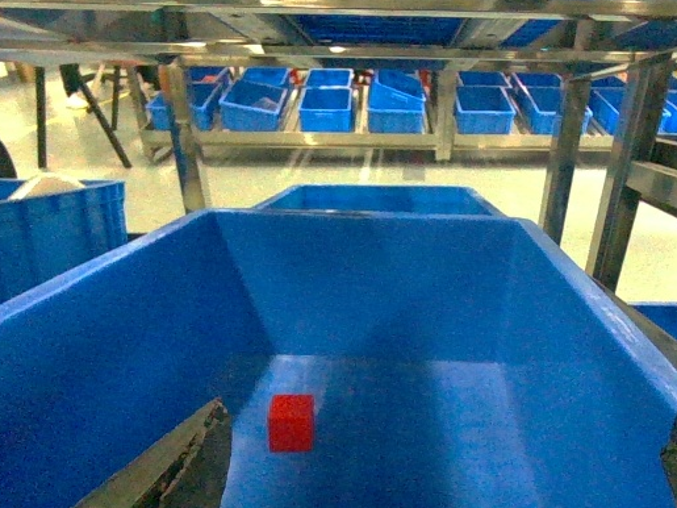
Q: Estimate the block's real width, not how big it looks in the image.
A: 1.5 inches
